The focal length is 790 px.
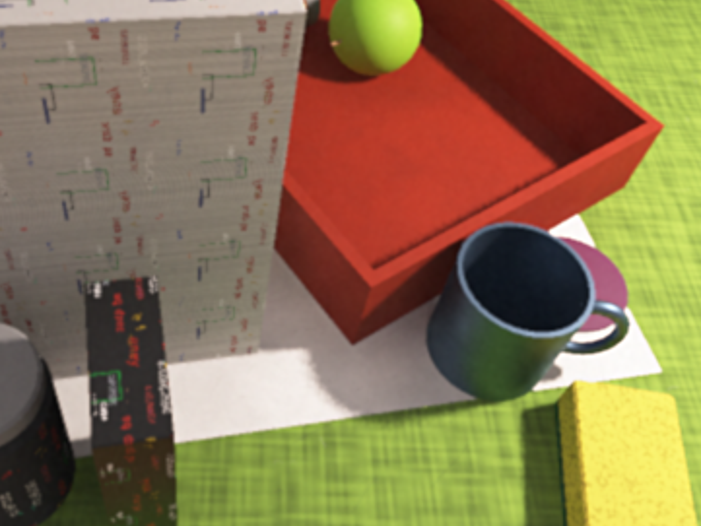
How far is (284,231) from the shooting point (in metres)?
0.577

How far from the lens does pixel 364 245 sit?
0.618 metres

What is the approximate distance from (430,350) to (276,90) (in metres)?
0.273

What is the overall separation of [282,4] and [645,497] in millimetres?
367

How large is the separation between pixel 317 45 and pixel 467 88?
0.147m

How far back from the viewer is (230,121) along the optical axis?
0.362 meters

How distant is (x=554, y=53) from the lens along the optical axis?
0.688 metres

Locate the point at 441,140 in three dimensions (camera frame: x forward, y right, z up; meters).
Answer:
(0.701, 0.080, 0.108)

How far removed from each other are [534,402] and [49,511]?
0.325 m

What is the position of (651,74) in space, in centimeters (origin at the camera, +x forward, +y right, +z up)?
(80.8, 29.9, 18.8)

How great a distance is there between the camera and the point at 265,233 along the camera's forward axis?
1.443 feet

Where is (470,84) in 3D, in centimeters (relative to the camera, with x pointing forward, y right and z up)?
(75.2, 11.3, 16.9)

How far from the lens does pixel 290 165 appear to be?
655 millimetres

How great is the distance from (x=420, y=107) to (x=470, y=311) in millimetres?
278

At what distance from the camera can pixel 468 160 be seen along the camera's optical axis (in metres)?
0.692

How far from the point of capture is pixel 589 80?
0.671 meters

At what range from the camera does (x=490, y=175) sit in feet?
2.246
